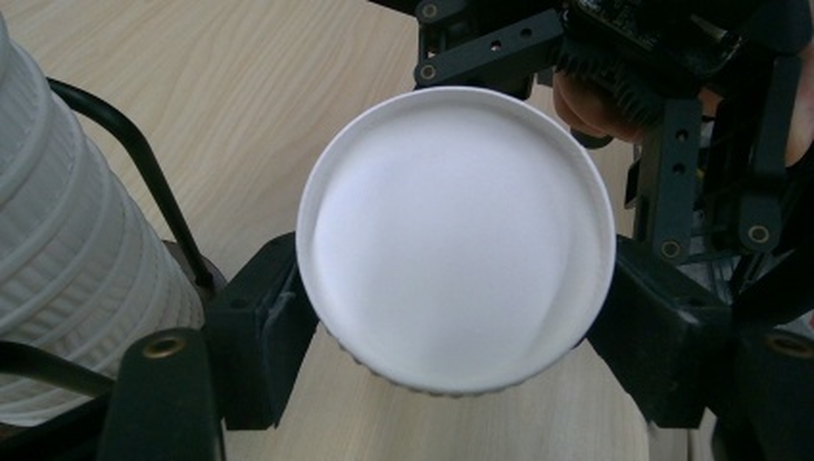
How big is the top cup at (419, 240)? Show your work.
Physical size ≈ 5.8 cm
Edge pixels: (298, 240), (613, 240)
Size in the image = 613 - 298 = 315 px
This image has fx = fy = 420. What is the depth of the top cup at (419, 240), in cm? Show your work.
Distance from the camera = focal length · physical size / size in the image = 420 · 5.8 / 315 = 7.7 cm
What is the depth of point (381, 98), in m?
0.334
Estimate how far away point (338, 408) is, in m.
0.207
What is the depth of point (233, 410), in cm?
6.9
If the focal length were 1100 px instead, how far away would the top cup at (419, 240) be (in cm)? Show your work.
Distance from the camera = focal length · physical size / size in the image = 1100 · 5.8 / 315 = 20.3 cm
